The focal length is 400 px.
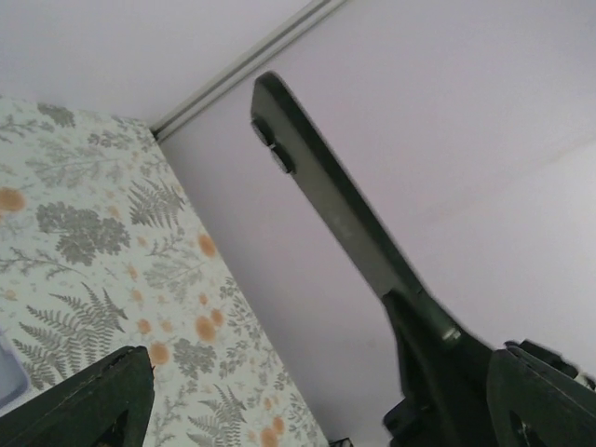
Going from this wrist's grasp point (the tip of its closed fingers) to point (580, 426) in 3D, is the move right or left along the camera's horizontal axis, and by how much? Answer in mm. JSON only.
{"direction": "right", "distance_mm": 38}

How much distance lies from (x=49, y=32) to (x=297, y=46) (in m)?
0.40

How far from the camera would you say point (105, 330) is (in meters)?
0.48

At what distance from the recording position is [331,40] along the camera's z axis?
71.5 cm

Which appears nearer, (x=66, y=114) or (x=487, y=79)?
(x=66, y=114)

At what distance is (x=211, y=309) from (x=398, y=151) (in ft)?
1.37

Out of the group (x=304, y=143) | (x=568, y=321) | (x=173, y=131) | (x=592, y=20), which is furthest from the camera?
(x=173, y=131)

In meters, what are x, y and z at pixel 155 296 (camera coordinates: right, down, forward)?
(-0.199, 0.102, 0.570)

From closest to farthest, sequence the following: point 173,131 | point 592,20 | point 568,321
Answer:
point 592,20 < point 568,321 < point 173,131

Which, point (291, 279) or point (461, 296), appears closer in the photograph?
point (461, 296)

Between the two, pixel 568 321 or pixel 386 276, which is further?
pixel 568 321

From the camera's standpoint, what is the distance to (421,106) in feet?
2.25

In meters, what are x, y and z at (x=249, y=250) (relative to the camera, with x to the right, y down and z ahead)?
(-0.097, 0.053, 0.814)

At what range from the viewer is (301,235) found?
77.9cm

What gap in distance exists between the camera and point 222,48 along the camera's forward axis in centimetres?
69.6

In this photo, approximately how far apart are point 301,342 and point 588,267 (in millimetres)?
526

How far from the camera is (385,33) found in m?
0.69

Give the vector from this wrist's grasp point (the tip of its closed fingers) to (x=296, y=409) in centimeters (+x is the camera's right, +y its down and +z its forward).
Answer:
(-0.8, 29.6, 62.1)

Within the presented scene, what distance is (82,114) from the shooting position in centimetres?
63.7

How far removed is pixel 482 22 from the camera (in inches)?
25.23

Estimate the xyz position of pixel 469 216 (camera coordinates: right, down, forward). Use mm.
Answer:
(298, -12, 686)

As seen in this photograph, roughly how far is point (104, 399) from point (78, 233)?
1.648 ft

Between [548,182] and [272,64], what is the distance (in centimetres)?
52.4

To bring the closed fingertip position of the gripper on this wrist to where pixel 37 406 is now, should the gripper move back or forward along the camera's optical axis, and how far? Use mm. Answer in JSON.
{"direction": "back", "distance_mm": 30}

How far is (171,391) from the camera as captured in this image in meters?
0.51

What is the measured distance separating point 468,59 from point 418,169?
0.650 feet

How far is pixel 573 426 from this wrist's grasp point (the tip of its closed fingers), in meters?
0.05
